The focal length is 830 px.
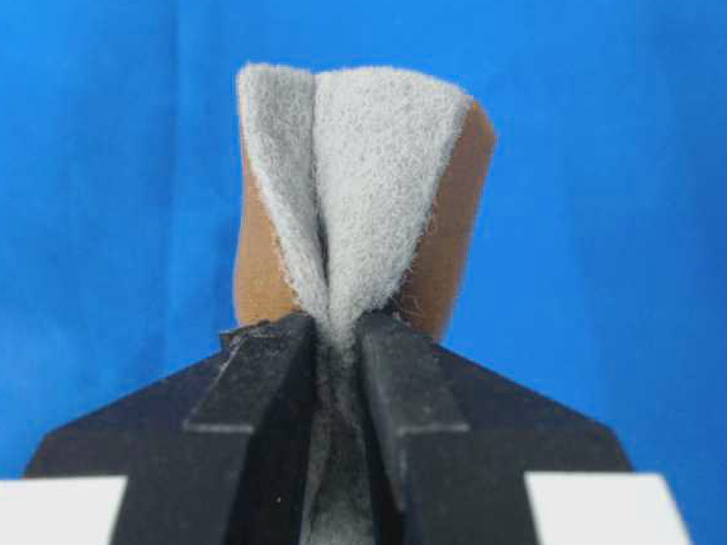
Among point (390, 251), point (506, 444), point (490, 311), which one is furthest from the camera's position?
point (490, 311)

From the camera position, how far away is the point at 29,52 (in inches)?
15.83

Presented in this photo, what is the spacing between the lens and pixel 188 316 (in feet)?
1.122

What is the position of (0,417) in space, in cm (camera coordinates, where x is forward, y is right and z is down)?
(32.5, -14.5, 5.8)

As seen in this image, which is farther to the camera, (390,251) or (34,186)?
(34,186)

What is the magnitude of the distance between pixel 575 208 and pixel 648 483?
29.9 centimetres

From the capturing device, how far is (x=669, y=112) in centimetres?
37.9

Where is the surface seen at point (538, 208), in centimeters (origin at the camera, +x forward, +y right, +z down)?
(36.0, 7.6, -2.8)

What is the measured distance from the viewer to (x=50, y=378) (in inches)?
13.04

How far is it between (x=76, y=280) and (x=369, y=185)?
229mm

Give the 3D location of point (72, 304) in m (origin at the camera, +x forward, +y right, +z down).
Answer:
(0.345, -0.122, 0.014)

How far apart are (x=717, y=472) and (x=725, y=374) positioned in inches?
1.56

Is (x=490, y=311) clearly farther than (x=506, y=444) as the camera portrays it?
Yes

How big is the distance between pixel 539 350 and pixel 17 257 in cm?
22.5

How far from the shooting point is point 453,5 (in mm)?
408

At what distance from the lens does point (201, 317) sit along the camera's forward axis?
0.342m

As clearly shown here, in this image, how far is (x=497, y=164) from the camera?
370mm

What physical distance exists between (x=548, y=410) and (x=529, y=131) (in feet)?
1.001

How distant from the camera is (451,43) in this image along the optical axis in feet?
1.306

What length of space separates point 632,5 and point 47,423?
328 millimetres

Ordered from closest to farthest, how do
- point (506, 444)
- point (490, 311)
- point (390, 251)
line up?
point (506, 444)
point (390, 251)
point (490, 311)

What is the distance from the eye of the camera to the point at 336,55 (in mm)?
397
